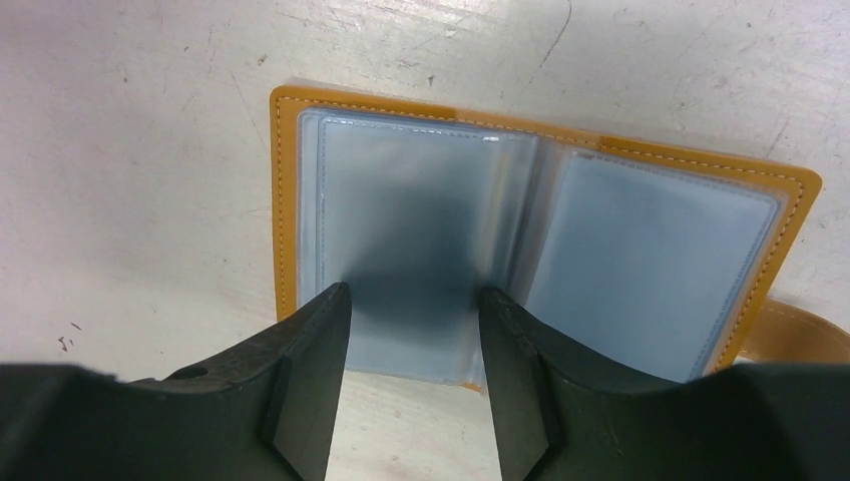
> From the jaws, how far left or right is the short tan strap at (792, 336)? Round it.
right 5 inches
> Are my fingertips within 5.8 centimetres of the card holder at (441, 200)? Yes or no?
yes
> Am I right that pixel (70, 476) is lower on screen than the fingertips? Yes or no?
yes
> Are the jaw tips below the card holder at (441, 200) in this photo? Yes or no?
yes
